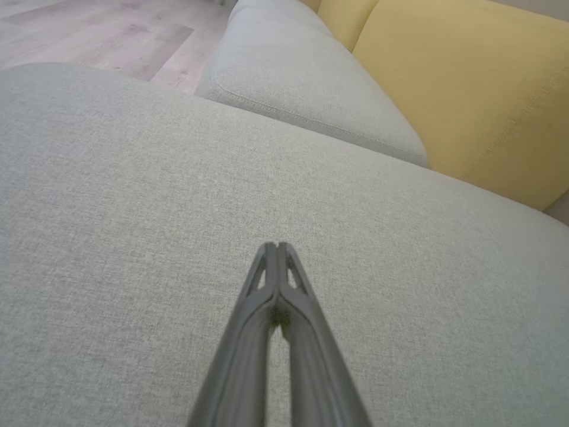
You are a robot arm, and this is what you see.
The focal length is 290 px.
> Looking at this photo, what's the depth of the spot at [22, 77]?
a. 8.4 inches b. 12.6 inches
b
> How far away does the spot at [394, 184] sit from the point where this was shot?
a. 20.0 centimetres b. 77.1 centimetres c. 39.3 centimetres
c
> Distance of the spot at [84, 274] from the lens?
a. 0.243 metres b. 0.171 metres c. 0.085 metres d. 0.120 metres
b
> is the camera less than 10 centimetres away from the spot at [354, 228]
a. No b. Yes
a
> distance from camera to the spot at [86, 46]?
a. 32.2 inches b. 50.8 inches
b
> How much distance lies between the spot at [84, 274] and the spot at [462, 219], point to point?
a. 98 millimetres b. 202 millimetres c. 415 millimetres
c
